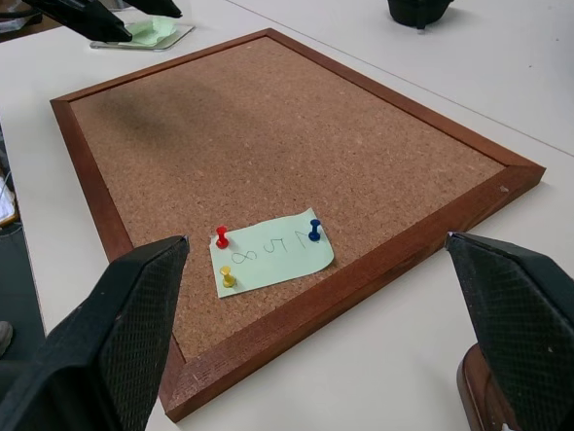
Query: how about point 513,273, is it farther than 5.2 cm from the camera
Result: Yes
Query: what's the real distance point 513,273 to point 233,19
Measure in centimetres. No need to be exact. Digits only.
Result: 63
Query: distance from camera to point 65,254? Measure in centimetres. No need to be exact. Digits only.
Result: 27
